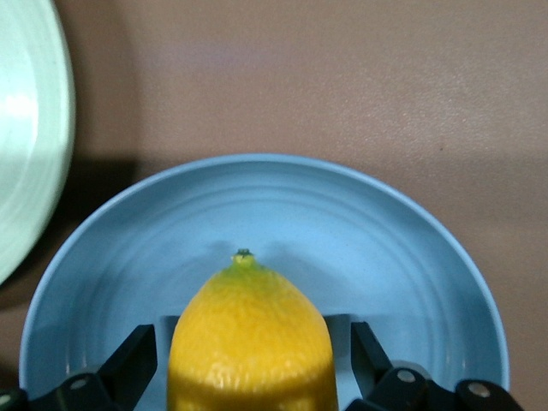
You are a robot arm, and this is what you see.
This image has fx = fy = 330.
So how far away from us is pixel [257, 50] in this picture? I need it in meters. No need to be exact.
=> Looks like 0.14 meters.
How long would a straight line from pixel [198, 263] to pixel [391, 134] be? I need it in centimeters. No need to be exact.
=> I get 10 centimeters.
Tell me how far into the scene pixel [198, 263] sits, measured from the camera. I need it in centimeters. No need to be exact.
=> Somewhere near 15 centimeters.
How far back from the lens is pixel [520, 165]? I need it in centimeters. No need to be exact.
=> Maybe 14 centimeters.
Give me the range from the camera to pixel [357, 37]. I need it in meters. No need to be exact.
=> Close to 0.14 meters.
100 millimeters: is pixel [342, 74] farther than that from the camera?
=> yep
